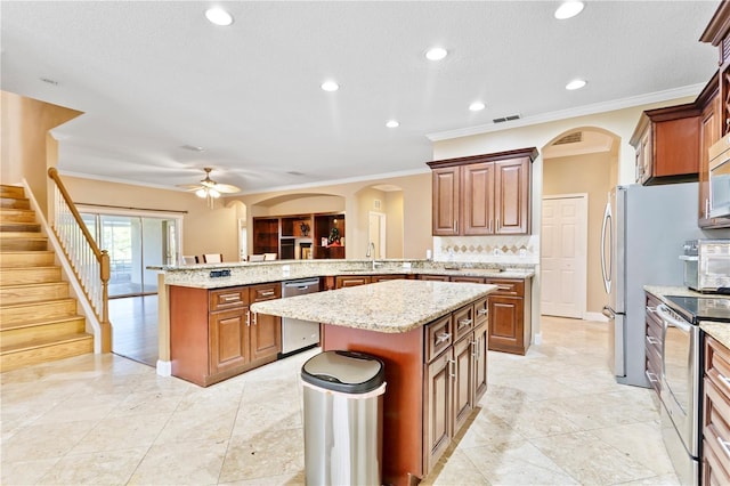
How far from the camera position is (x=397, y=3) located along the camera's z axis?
2.07 metres

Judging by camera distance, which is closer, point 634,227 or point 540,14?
point 540,14

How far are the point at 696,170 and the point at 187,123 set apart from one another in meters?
5.11

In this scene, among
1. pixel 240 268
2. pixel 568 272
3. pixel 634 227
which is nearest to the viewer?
pixel 634 227

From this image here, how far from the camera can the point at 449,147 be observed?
4574mm

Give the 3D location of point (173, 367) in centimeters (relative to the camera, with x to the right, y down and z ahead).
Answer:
(-178, 117, 318)

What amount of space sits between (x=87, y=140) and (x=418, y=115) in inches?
184

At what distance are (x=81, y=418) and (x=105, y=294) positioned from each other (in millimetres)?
1983

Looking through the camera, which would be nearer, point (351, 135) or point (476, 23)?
point (476, 23)

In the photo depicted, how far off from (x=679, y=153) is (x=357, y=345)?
3.06 m

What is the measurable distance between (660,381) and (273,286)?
10.3 ft

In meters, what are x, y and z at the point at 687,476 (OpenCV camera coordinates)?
(1.52, 1.10, 1.61)

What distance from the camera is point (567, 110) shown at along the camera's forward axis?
3.70m

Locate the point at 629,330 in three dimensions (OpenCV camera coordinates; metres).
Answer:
(2.23, 0.74, 2.88)

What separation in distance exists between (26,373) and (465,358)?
4010 mm

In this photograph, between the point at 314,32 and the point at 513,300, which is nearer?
the point at 314,32

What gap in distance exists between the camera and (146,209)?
7.99m

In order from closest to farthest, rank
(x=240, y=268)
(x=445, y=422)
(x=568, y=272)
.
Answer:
(x=445, y=422) → (x=240, y=268) → (x=568, y=272)

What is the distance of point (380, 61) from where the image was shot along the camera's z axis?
2.73m

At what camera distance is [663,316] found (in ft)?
6.59

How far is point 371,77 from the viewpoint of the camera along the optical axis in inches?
118

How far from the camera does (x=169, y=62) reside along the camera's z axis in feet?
8.97

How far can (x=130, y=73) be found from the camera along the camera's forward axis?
2916 mm
